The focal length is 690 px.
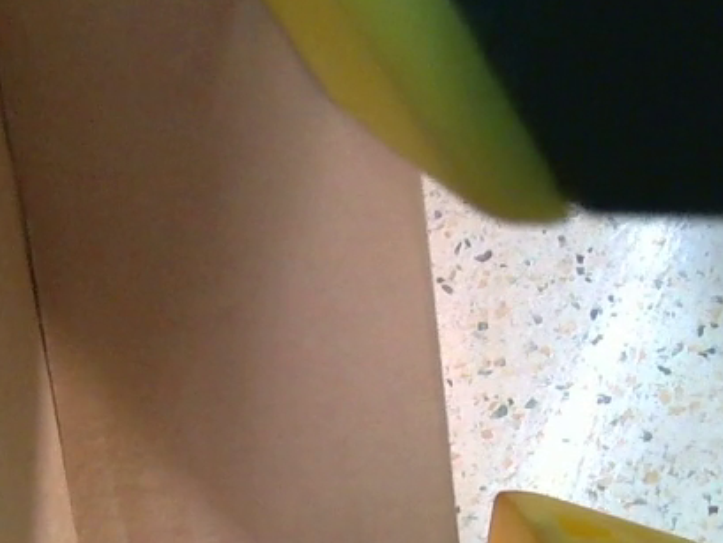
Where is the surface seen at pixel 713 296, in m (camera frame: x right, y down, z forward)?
(0.083, 0.006, 0.170)

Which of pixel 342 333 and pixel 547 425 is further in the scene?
pixel 547 425

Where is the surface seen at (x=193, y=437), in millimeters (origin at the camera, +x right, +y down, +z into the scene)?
(-18, 17, 71)

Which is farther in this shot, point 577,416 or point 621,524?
point 577,416

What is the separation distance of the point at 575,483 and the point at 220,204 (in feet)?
0.467

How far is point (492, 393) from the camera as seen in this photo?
0.173 meters

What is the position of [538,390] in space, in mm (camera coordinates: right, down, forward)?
(43, 29, 173)

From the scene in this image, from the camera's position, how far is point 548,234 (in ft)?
0.550

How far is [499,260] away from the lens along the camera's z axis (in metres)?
0.168

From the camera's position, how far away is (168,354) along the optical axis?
6.9cm

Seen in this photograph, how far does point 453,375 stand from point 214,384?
4.31 inches

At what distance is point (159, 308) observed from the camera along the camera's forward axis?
2.65 inches

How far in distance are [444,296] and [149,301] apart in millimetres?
110

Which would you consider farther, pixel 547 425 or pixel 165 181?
pixel 547 425

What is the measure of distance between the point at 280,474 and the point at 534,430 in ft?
0.376

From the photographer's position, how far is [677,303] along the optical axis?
17.0cm

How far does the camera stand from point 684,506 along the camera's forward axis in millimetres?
178

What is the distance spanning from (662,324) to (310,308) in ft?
0.419

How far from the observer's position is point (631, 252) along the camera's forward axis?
0.553 ft

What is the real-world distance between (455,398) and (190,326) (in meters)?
0.115

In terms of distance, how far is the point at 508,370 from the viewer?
172mm
